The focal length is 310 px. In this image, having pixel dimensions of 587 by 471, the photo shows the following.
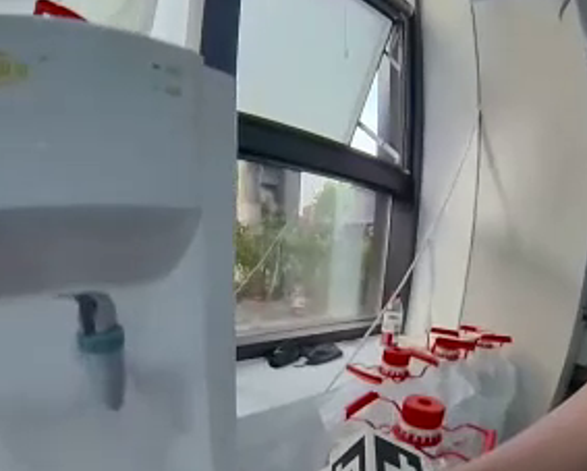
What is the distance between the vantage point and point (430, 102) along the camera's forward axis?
4.437 ft

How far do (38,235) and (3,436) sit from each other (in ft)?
0.391

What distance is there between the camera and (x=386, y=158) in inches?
54.72

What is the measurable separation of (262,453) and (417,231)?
1.109 m

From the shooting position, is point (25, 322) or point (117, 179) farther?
point (117, 179)

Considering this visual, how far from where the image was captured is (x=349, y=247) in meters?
1.288

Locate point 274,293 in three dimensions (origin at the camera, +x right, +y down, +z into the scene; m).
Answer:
(-0.063, 0.195, 1.062)

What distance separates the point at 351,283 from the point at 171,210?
1.180 m

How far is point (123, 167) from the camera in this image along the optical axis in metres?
0.166

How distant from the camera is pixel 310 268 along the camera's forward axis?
3.807 ft

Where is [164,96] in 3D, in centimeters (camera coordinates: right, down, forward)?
(-7.3, -8.6, 18.3)

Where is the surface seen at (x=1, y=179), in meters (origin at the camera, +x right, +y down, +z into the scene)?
(-0.138, -0.039, 0.123)

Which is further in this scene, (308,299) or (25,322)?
(308,299)

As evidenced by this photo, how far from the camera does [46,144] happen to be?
0.139 meters

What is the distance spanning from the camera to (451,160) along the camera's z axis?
4.148ft

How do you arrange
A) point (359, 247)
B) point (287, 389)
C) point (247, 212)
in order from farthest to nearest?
point (359, 247), point (247, 212), point (287, 389)

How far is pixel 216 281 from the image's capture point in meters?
0.210

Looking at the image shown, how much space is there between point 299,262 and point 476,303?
2.286 feet

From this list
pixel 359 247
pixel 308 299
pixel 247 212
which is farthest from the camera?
pixel 359 247

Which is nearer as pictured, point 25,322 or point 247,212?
point 25,322

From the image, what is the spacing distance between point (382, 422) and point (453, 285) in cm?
91.0

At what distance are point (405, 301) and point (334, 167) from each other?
66.3cm

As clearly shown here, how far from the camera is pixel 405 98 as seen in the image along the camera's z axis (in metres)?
1.362
